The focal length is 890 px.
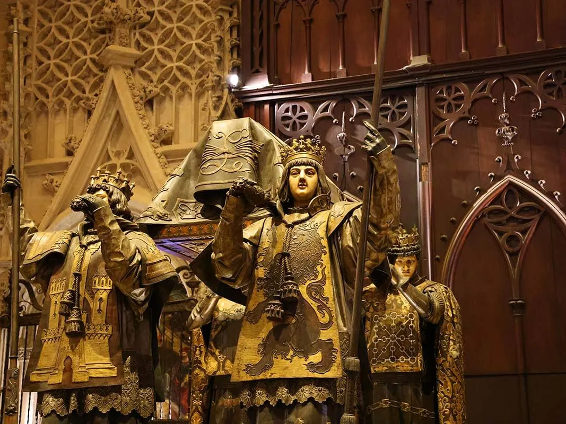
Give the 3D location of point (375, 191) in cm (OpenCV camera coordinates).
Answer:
(37, -8, 351)

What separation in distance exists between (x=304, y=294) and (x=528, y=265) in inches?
105

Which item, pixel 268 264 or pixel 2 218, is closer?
pixel 268 264

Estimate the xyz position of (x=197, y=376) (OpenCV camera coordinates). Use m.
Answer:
(-0.47, 0.89, 4.82)

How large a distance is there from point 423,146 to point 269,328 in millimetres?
2914

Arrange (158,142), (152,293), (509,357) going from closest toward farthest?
1. (152,293)
2. (509,357)
3. (158,142)

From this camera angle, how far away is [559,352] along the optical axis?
5652mm

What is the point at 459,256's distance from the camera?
5.99 meters

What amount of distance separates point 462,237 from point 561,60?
1.41 meters

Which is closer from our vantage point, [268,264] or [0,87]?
[268,264]

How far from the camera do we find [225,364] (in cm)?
473

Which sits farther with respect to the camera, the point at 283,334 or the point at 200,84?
the point at 200,84

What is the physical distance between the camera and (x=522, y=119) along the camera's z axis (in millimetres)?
6129

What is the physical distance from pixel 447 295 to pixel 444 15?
2.47 m

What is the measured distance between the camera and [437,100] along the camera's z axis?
6.34 m

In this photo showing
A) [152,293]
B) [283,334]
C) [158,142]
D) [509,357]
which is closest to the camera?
[283,334]

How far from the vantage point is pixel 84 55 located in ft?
24.7

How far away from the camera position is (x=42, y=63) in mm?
7639

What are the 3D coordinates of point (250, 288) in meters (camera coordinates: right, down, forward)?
(-0.14, 0.33, 3.80)

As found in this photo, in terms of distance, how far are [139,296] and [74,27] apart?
13.3 feet

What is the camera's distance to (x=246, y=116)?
21.6ft

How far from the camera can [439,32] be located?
6.53 metres

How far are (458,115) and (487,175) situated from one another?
0.49m
